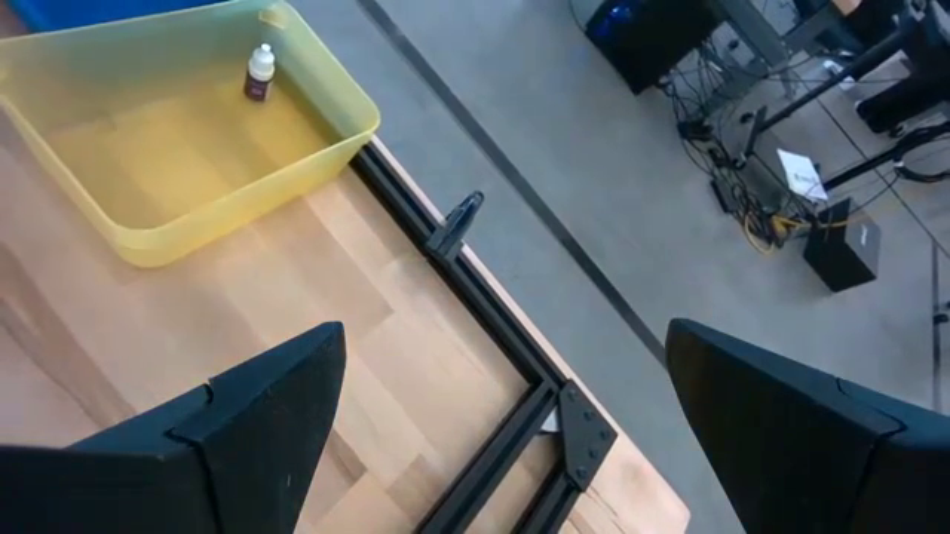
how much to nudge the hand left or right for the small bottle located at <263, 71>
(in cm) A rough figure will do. 16 left
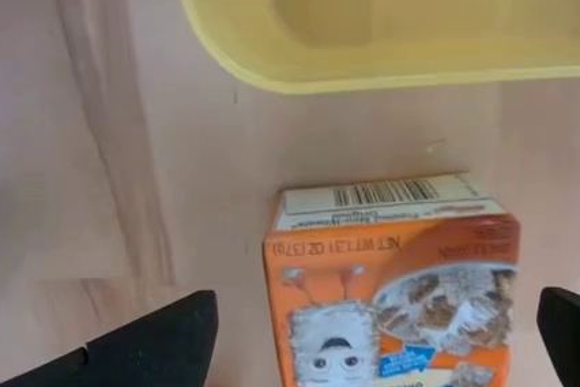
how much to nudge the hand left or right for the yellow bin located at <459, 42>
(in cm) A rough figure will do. 3 right
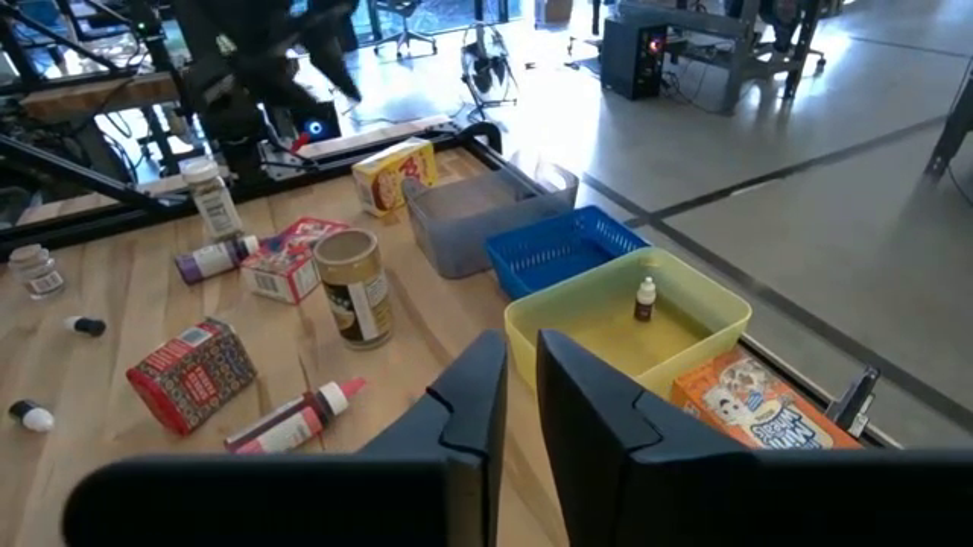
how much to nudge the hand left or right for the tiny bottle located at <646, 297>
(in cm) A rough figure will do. 15 right
